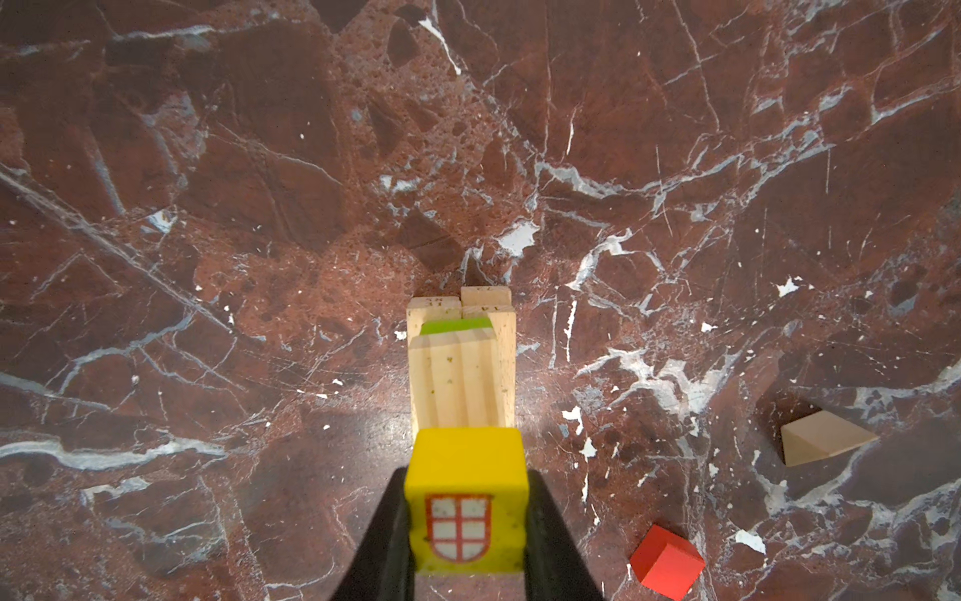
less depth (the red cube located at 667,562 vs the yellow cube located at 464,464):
The yellow cube
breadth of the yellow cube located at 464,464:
3 centimetres
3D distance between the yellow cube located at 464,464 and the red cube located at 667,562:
20 centimetres
